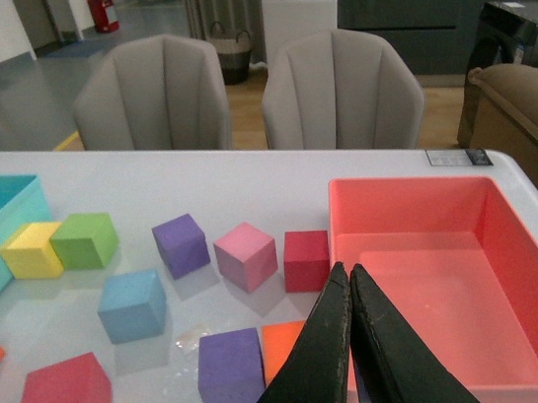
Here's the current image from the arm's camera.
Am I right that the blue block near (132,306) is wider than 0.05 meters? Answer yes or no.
yes

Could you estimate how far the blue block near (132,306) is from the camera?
That's 0.457 meters.

